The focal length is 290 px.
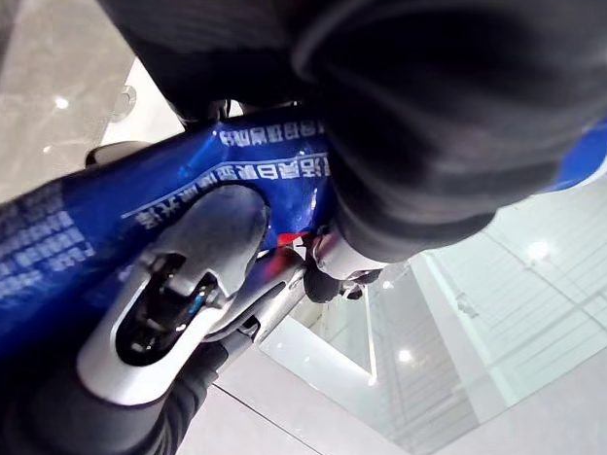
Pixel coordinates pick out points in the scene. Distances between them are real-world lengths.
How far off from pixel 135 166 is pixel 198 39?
0.03 metres

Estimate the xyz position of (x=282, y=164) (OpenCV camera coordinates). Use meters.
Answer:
(-0.005, -0.015, 0.073)

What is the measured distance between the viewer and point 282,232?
7.8 centimetres

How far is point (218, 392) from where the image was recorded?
0.84m

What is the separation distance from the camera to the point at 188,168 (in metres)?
0.07

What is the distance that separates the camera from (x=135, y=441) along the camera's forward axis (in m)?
0.06

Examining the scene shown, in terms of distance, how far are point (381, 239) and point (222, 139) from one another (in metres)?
0.04

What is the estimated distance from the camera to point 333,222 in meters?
0.08

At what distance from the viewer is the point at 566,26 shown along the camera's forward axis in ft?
0.13

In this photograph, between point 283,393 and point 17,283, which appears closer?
point 17,283

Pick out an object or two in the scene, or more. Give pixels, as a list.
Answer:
- blue tube [79,235]

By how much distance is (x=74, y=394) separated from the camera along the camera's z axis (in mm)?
67

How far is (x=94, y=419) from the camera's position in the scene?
2.74 inches

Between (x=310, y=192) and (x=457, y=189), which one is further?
(x=310, y=192)

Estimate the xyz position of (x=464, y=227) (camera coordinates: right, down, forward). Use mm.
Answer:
(34, 0, 62)

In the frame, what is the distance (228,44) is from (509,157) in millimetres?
57

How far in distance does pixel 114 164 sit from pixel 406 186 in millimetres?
69

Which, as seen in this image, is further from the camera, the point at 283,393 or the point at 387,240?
the point at 283,393
